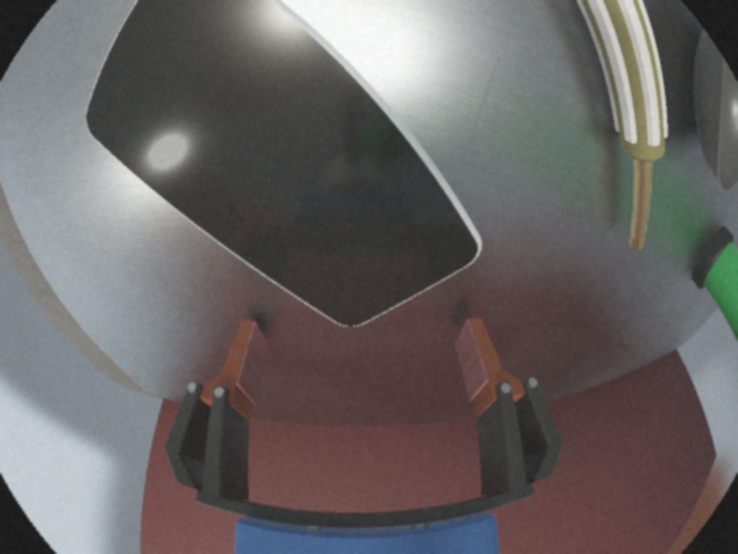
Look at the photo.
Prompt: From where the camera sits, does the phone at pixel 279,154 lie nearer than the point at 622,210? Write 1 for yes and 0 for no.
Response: 1

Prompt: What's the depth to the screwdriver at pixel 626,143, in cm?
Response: 5.4 centimeters

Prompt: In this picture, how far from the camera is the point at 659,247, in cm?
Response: 10.5 centimeters

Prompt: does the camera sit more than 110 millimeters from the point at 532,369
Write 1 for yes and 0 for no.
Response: 1

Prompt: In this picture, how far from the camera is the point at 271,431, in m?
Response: 0.311 meters

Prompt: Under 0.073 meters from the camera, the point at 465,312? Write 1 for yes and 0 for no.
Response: 0

